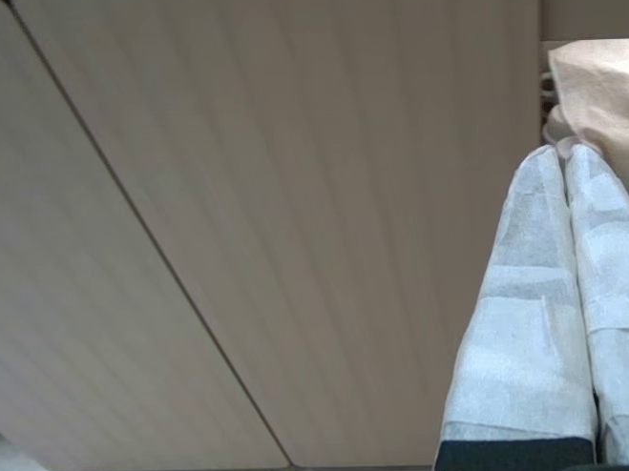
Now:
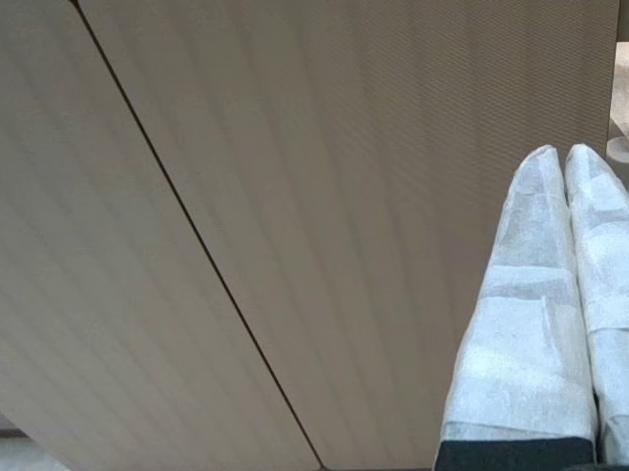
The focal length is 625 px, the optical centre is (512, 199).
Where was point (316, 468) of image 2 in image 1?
[285, 465]
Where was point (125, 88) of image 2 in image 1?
[66, 88]
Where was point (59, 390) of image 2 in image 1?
[27, 387]
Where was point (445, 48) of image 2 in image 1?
[373, 48]
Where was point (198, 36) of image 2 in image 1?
[132, 38]
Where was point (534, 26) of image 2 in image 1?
[458, 26]
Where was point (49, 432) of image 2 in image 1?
[22, 431]
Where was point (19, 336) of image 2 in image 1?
out of view
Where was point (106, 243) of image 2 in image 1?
[61, 241]
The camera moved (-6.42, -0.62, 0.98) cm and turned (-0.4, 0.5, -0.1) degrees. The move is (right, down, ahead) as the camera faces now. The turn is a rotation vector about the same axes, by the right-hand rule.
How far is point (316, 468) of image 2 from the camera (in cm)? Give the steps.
Match in image 1: (285, 465)
Lens distortion: small
With the camera's turn undone = (285, 465) rotated by (0.4, -0.5, 0.1) degrees = (279, 460)
Disparity in x = 279 − 316 = -37 px
Pixels from centre = 279 − 512 = -233 px
Depth = (focal length × move right − pixels from centre × move ahead) ÷ disparity = (625 × (-6.42) − (-233) × 0.98) ÷ (-37) = (-4012.5 − (-228.34)) ÷ (-37) = -3784.16 ÷ (-37) = 102.3 cm
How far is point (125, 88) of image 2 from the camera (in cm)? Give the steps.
Match in image 1: (66, 88)
Lens distortion: small
With the camera's turn undone = (66, 88) rotated by (0.4, -0.5, 0.1) degrees = (57, 82)
Disparity in x = 57 − 125 = -68 px
Pixels from centre = 57 − 512 = -455 px
Depth = (focal length × move right − pixels from centre × move ahead) ÷ disparity = (625 × (-6.42) − (-455) × 0.98) ÷ (-68) = (-4012.5 − (-445.9)) ÷ (-68) = -3566.6 ÷ (-68) = 52.4 cm
